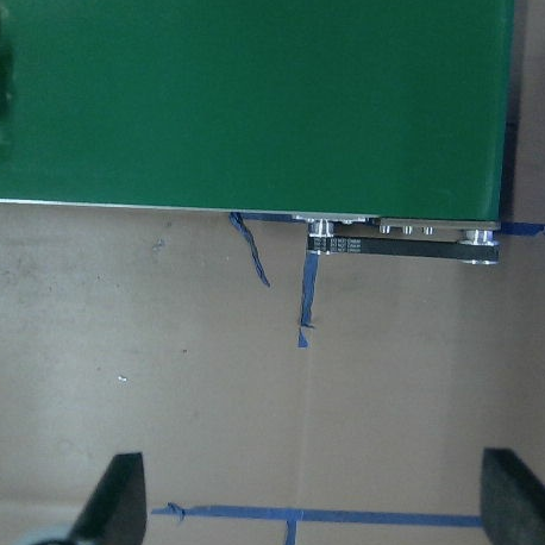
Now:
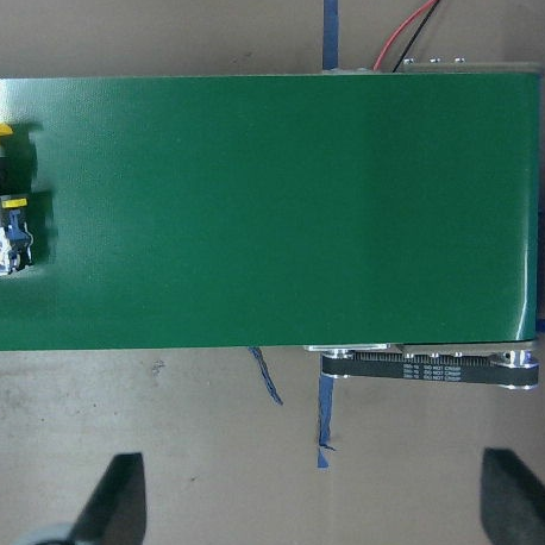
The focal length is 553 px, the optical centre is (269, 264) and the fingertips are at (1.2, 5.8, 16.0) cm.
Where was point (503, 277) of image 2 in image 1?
[474, 155]
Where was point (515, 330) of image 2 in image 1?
[481, 208]
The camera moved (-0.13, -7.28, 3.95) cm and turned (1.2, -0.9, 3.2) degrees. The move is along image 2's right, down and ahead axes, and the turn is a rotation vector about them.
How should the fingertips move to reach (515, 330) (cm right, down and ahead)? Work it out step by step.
In image 1: (481, 208)
Lens distortion: small
Without the rotation = (481, 208) rotated by (-1.2, 0.9, -3.2) degrees = (487, 207)
Parallax in y = 207 - 330 = -123 px
Pixels from centre = 207 - 264 = -57 px
Depth = (focal length * move down - pixels from centre * move ahead) / parallax = (553 * (-7.28) - (-57) * 3.95) / (-123) = (-4025.84 - (-225.15)) / (-123) = -3800.69 / (-123) = 30.9 cm
Right of the camera = (x - centre x) * depth / focal length = (515 - 269) * 30.9 / 553 = 13.7 cm
Down from the camera = (y - centre y) * depth / focal length = (330 - 264) * 30.9 / 553 = 3.7 cm
Offset = (right, down, depth) - fingertips = (13.7, 3.7, 30.9) - (1.2, 5.8, 16.0) = (12.5, -2.1, 14.9) cm
Between the fingers? no
